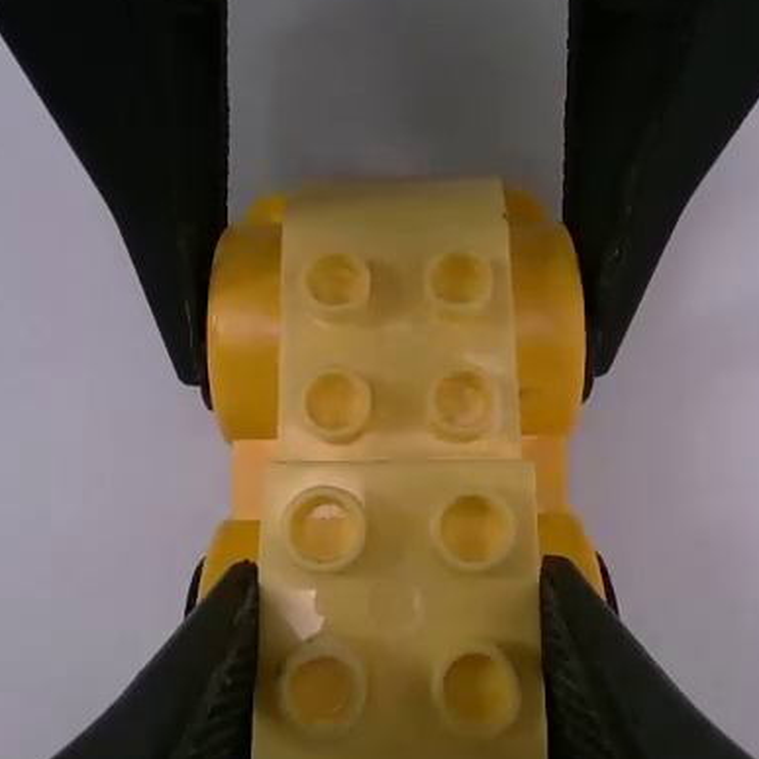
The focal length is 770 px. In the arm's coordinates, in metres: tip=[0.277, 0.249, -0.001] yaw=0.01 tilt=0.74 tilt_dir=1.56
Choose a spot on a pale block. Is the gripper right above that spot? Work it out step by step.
Pale block: at (397, 561)
Spot straight below the gripper: (404, 606)
Gap right in the image ≈ -0.001 m
Gap up in the image ≈ 0.005 m
Image right, in the arm's axes = (cos(yaw), sin(yaw)) = (cos(0.01), sin(0.01)) = (1.000, 0.010)
Image up, in the arm's axes = (-sin(yaw), cos(yaw)) = (-0.010, 1.000)
Move = gap right * image right + gap up * image up = -0.001 * (1.000, 0.010) + 0.005 * (-0.010, 1.000) = (-0.001, 0.005) m
New position = tip + move = (0.277, 0.249) + (-0.001, 0.005) = (0.276, 0.254) m
Length of the move = sqrt((-0.001)^2 + 0.005^2) = 0.005 m
Lined up (within 0.02 m)? 0.005 < 0.02, so yes
